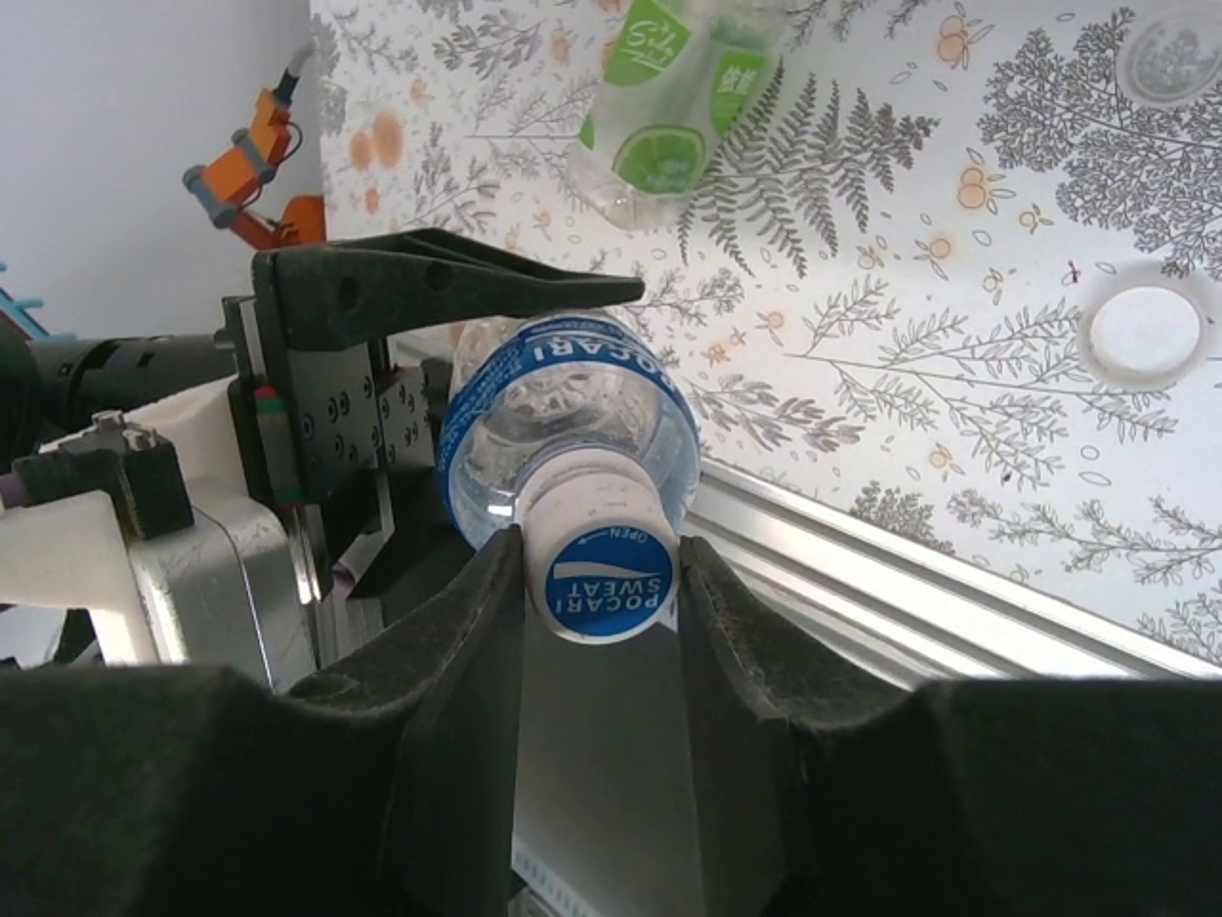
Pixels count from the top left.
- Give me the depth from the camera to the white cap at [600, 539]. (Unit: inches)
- About 5.3 in
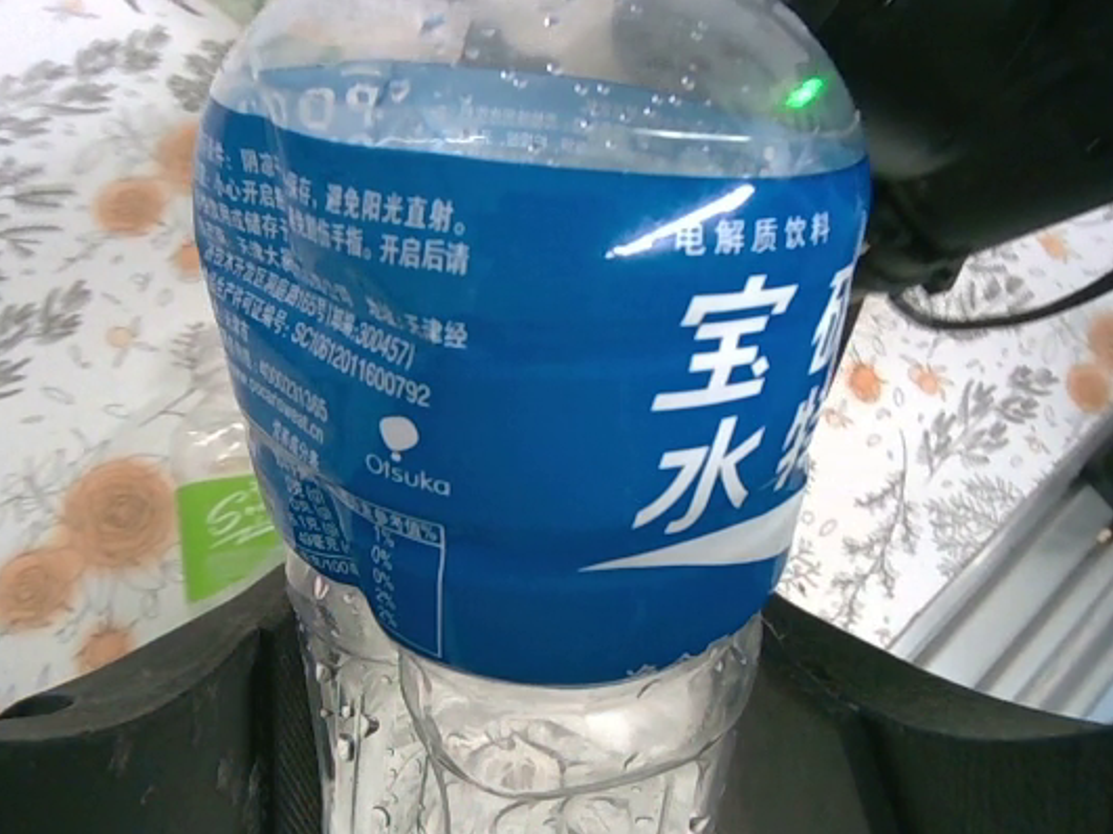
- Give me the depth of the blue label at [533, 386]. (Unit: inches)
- About 2.3 in
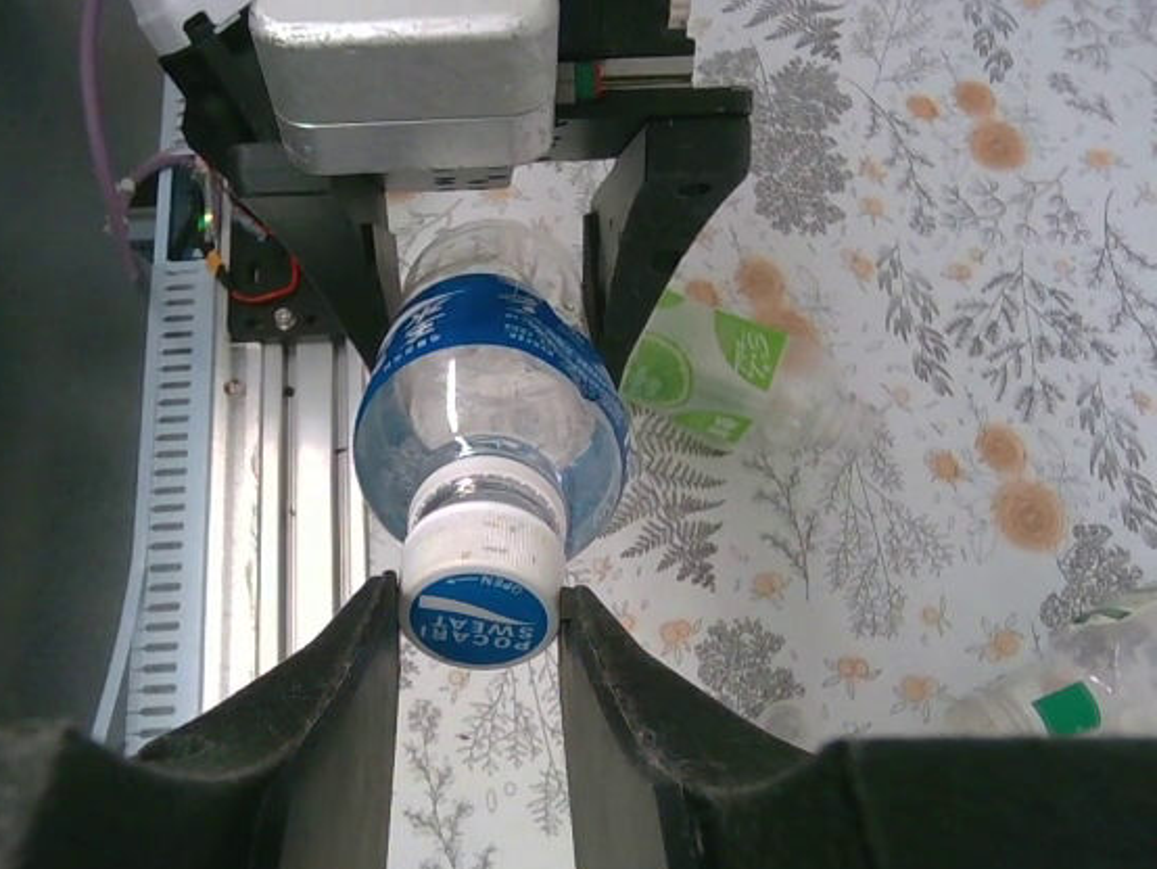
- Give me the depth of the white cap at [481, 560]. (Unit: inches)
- About 5.4 in
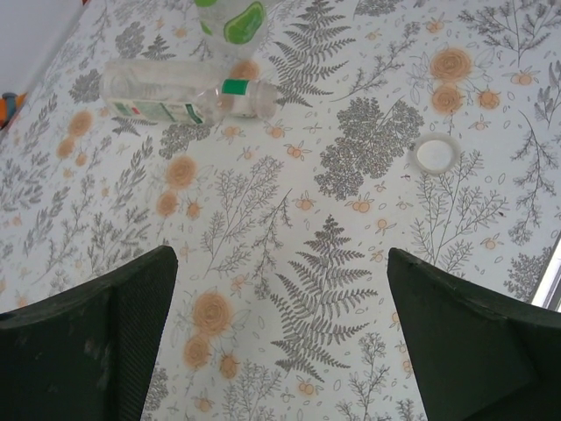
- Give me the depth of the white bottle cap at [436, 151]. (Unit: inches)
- About 13.5 in
